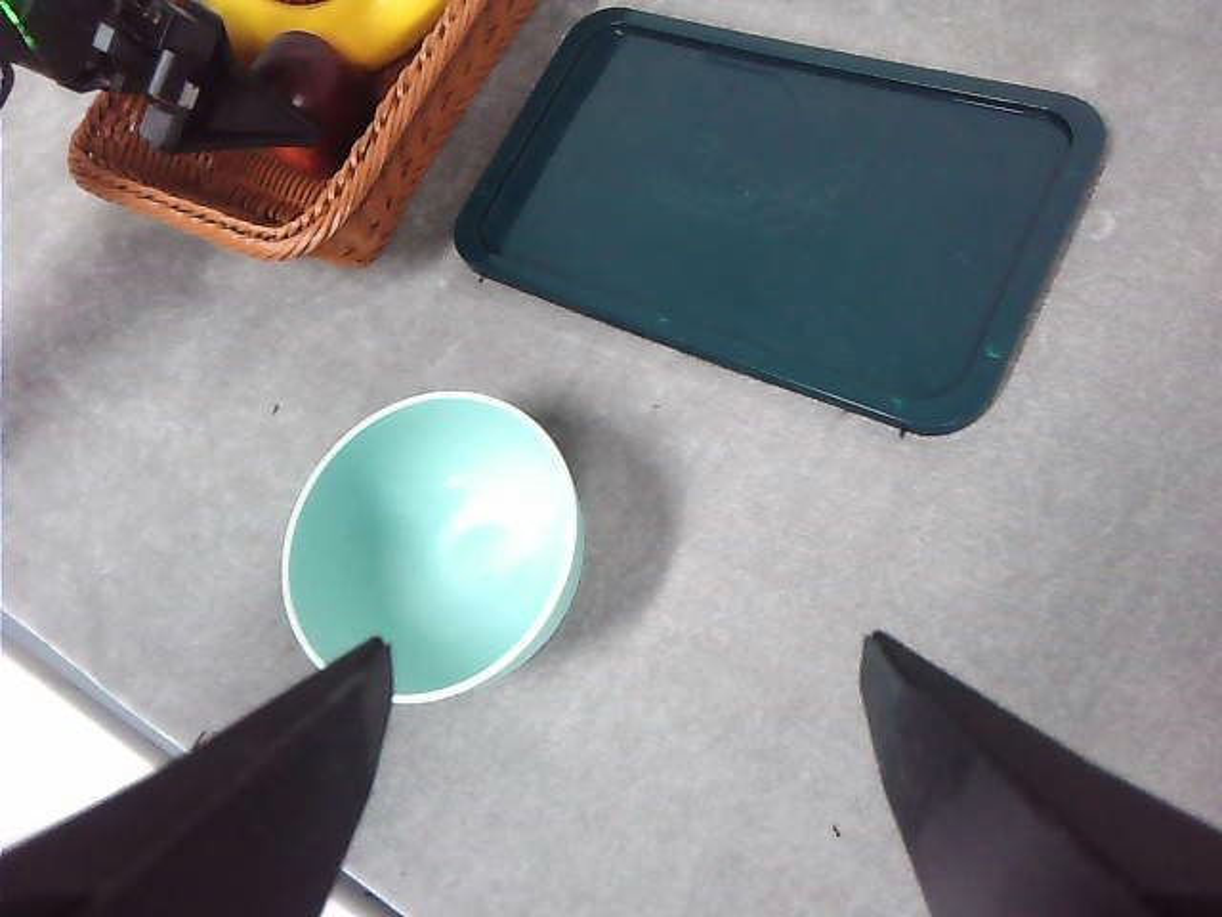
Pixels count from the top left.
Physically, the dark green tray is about 0.270 m in length.
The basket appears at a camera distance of 0.389 m.
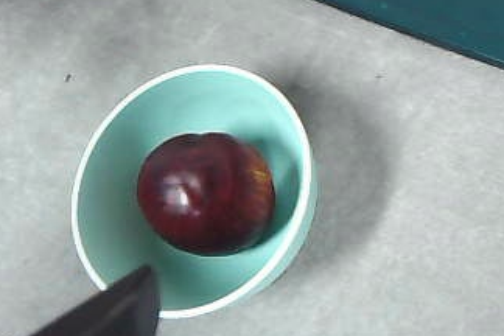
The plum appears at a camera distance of 0.317 m.
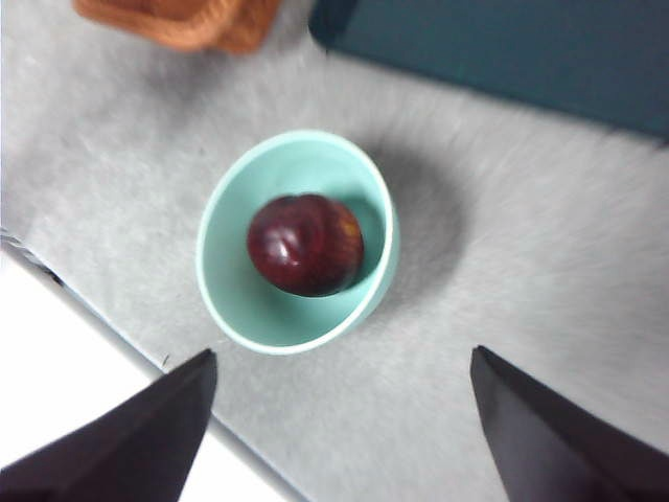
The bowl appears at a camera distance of 0.276 m.
